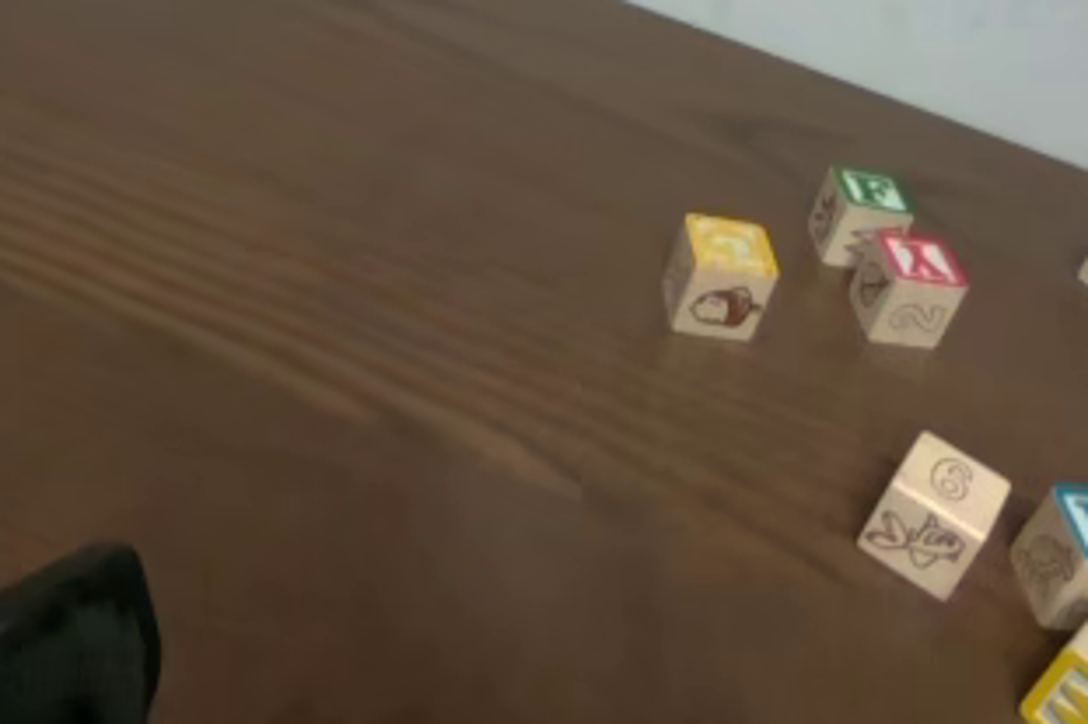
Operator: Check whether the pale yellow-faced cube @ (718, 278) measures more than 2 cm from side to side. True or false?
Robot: True
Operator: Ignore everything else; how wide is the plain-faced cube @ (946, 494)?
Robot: 2.8 cm
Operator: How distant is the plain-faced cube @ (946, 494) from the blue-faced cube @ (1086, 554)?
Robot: 4.3 cm
